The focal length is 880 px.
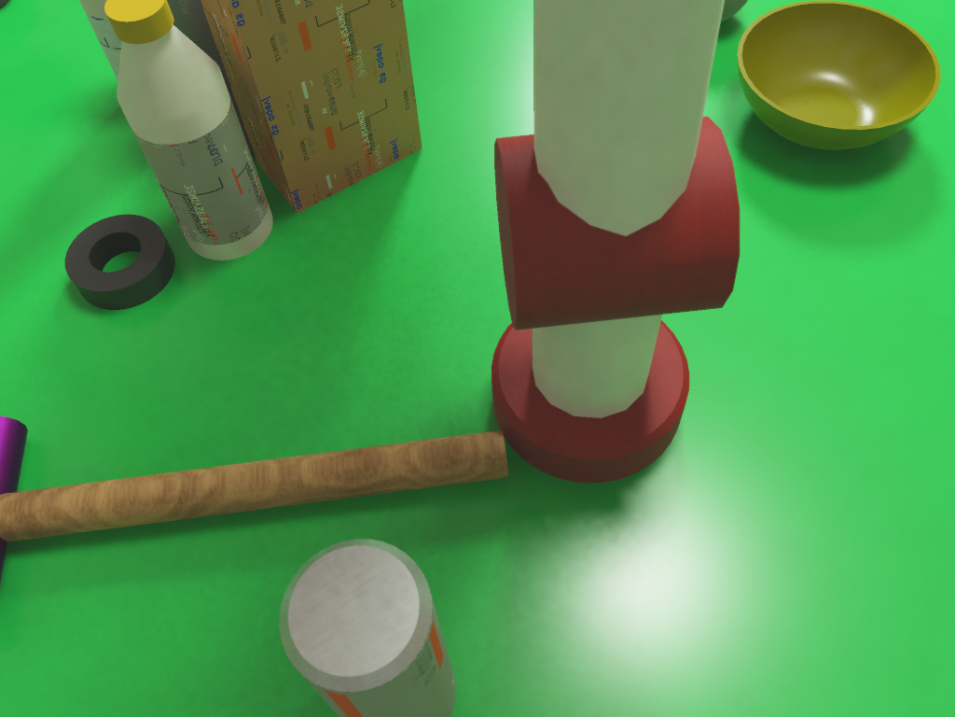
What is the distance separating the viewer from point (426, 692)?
0.333 meters

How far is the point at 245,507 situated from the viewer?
0.451m

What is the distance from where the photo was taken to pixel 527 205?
1.081 ft

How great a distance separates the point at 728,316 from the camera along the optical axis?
52.0 centimetres

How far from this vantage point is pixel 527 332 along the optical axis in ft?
1.566

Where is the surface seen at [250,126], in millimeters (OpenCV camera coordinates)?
(-146, -149, 561)

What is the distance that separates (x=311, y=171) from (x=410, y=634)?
0.350 m

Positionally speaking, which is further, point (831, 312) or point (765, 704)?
point (831, 312)

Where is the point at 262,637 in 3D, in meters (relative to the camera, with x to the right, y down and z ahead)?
(-0.105, 0.136, 0.429)

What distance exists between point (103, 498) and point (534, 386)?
228 millimetres

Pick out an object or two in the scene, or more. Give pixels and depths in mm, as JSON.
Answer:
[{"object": "bowl", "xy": [836, 73], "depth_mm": 618}, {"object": "can", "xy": [367, 633], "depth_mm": 294}]

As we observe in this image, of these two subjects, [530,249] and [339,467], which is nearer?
[530,249]

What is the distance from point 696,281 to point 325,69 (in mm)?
278

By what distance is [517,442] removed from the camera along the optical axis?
18.15 inches

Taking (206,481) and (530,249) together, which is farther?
(206,481)

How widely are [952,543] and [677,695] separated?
0.162 meters

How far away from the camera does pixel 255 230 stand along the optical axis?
21.79 inches

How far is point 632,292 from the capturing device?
34.4 centimetres
